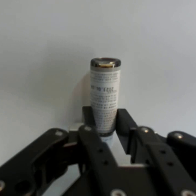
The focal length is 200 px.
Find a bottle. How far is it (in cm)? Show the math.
Location: (105, 92)
Opposite edges: (90, 96), (118, 98)
Size in the image = √((118 - 90)² + (98 - 96)²) = 28 px
True size ≈ 2.2 cm
Distance from the camera = focal length × true size / size in the image = 200 × 2.2 / 28 = 15.7 cm
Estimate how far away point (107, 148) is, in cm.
9.9
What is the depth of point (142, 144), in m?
0.111
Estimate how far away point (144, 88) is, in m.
0.179
